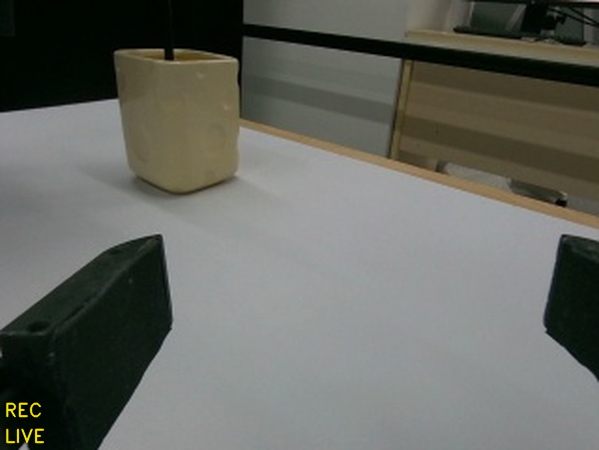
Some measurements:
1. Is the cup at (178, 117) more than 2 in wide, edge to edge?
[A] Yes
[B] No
A
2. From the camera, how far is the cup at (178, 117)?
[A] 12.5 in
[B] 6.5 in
A
